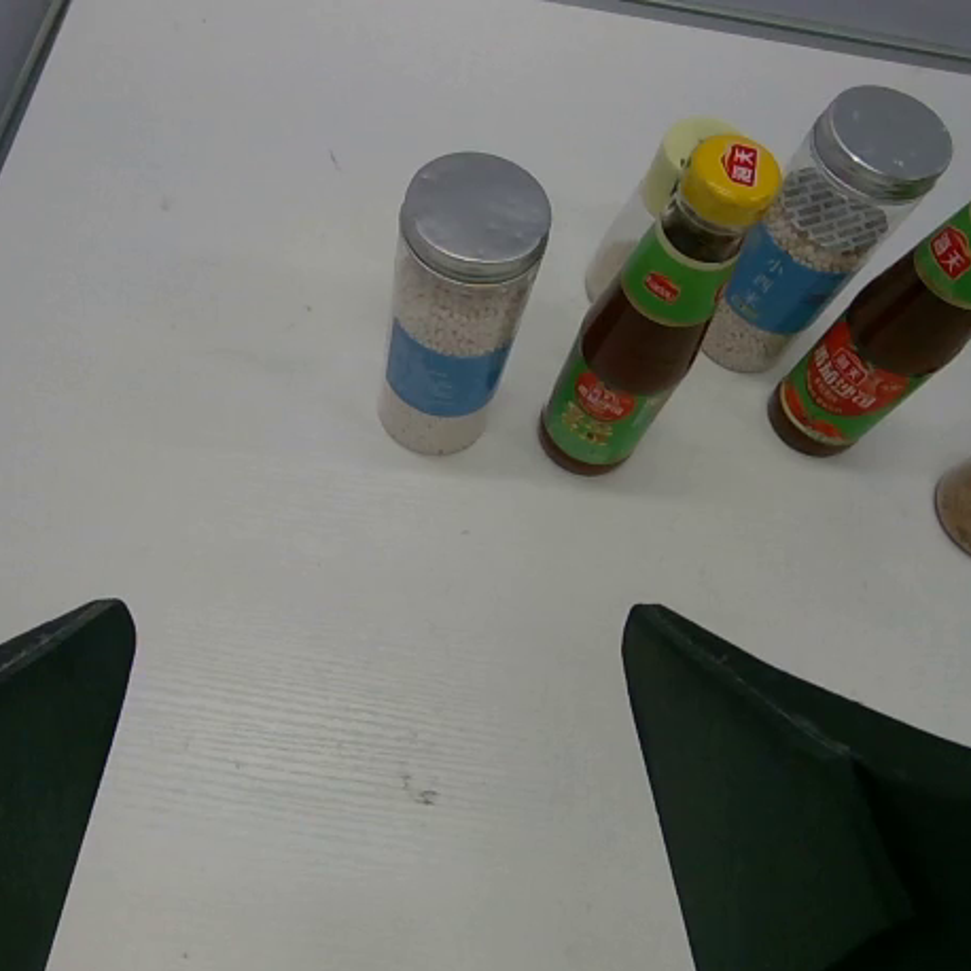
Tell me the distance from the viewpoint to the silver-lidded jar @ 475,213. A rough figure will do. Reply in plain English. 307 mm or so.
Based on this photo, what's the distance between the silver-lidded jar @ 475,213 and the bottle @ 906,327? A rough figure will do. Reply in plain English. 207 mm or so.
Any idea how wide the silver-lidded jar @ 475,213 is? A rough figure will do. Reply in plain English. 53 mm
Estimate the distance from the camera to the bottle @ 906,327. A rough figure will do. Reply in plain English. Around 365 mm.
